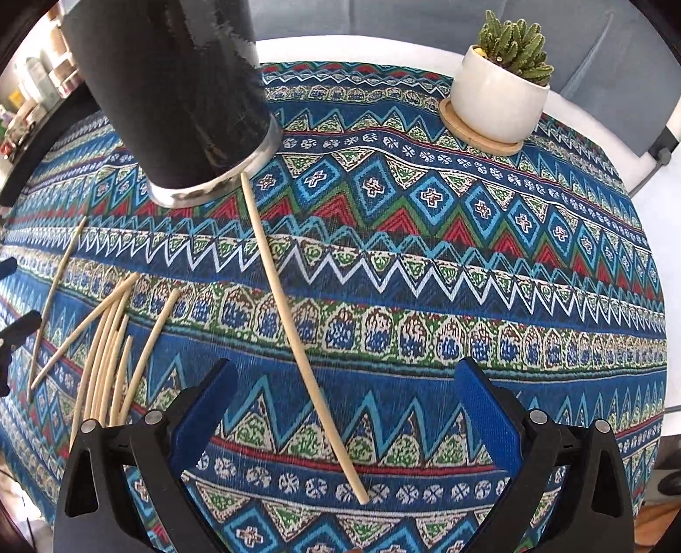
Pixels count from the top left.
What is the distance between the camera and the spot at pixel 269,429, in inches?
4.3 in
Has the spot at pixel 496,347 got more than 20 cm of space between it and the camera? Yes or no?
No
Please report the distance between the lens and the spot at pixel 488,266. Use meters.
0.141 m
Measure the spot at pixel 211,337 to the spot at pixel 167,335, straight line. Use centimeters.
3.0 cm
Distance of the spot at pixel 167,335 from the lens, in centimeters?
12.5 cm
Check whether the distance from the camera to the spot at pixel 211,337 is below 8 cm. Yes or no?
No
